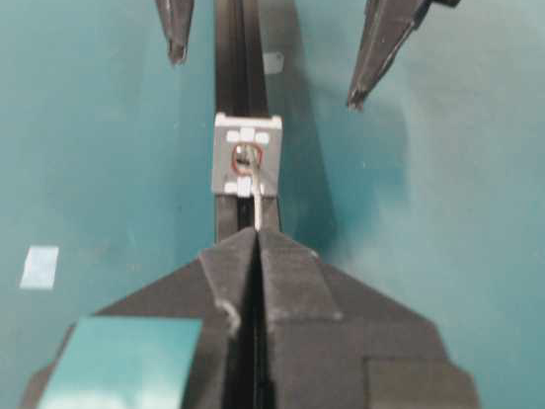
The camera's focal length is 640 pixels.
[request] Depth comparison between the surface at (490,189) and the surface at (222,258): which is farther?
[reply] the surface at (490,189)
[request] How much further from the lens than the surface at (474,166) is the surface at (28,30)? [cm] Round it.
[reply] 5 centimetres
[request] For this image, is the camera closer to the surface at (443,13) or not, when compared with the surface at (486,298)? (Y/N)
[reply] N
